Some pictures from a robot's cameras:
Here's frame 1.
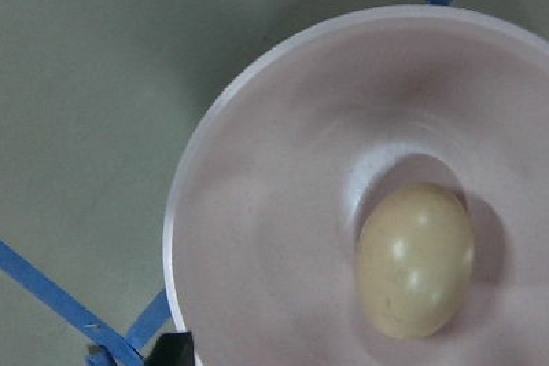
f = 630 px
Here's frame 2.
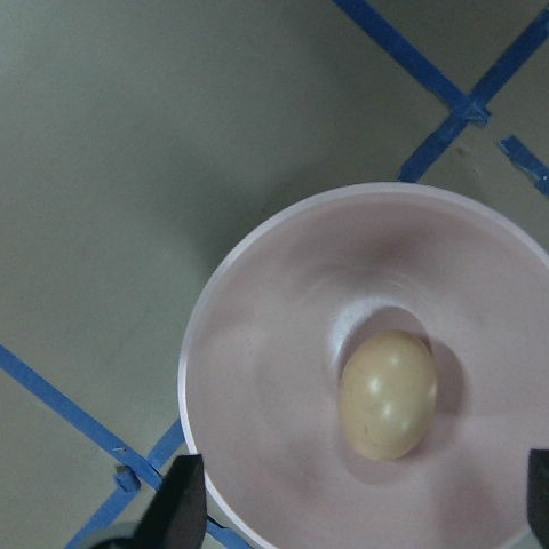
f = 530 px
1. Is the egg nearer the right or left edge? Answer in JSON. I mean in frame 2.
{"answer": "right"}
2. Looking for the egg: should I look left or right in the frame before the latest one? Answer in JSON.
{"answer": "right"}
